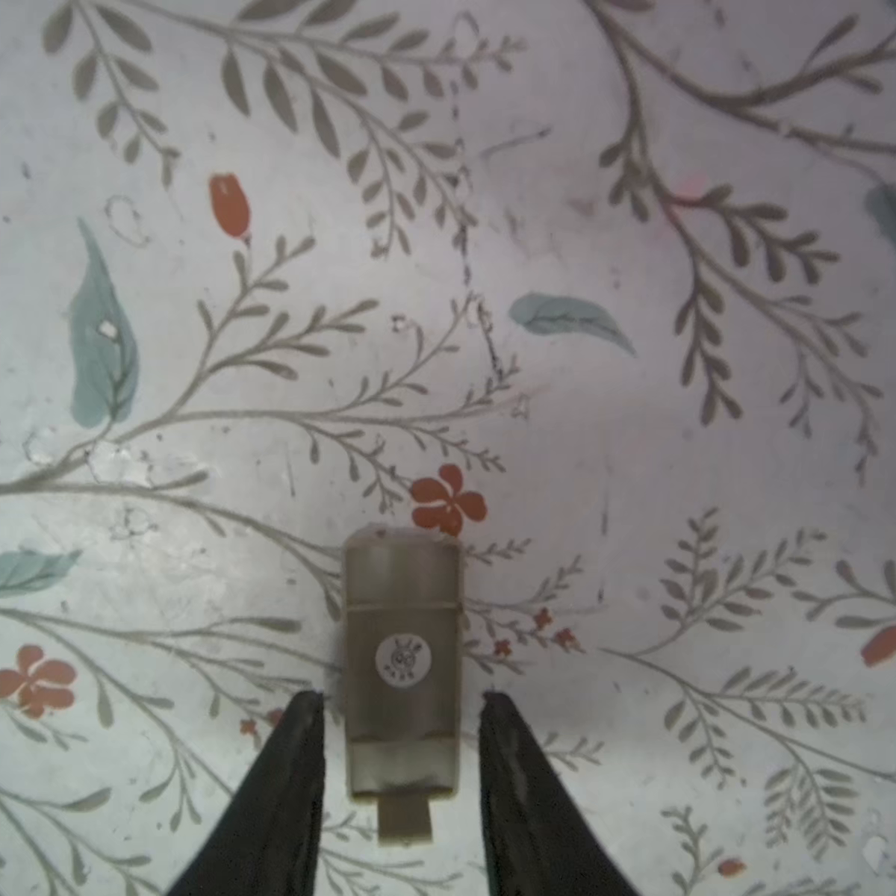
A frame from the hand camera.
Prompt: Give me a length estimate for the small beige battery cover. Use centimetres. No need to be exact.
Response: Around 6 cm.

Prompt: With the gripper opened to 1 cm, will the small beige battery cover fit between the fingers? (Y/N)
Response: N.

